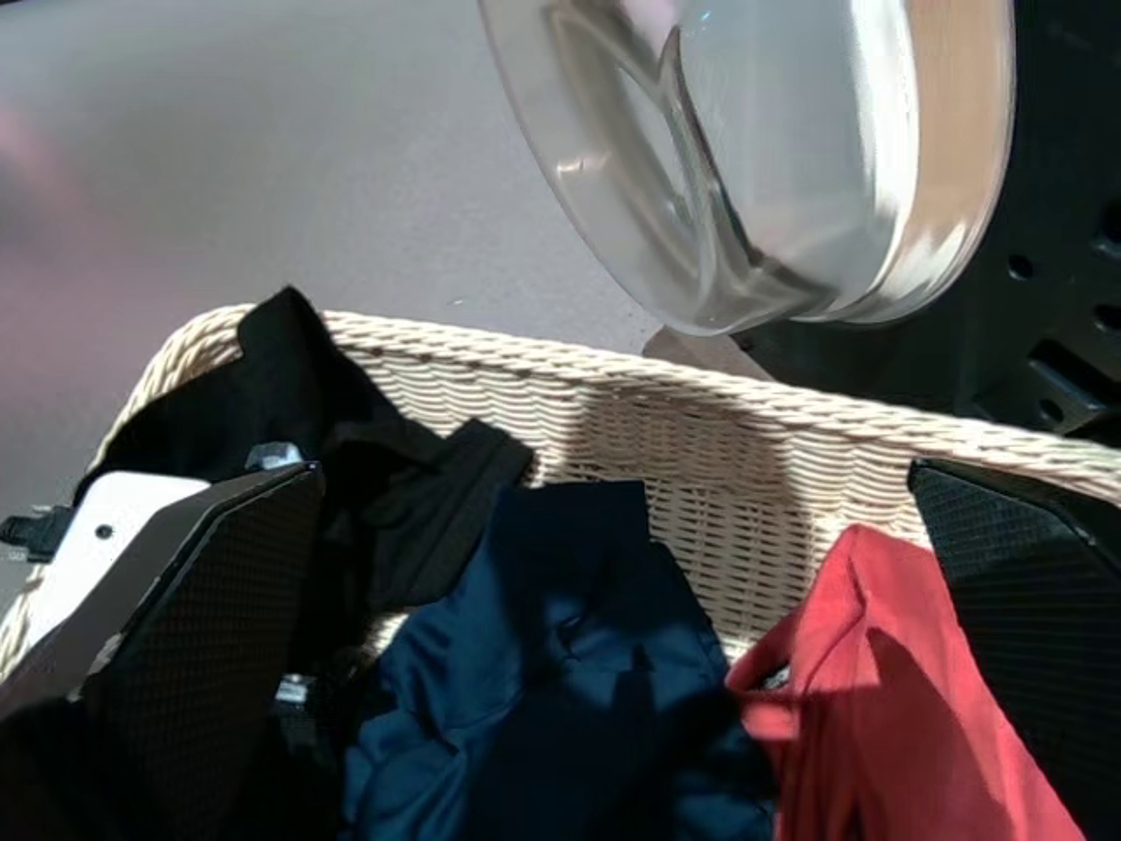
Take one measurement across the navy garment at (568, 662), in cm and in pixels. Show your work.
True span ≈ 14.0 cm
Edges: (379, 662), (724, 662)
Span in pixels = 724 − 379 = 345 px
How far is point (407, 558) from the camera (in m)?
0.298
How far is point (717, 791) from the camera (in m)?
0.235
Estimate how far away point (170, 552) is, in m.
0.071
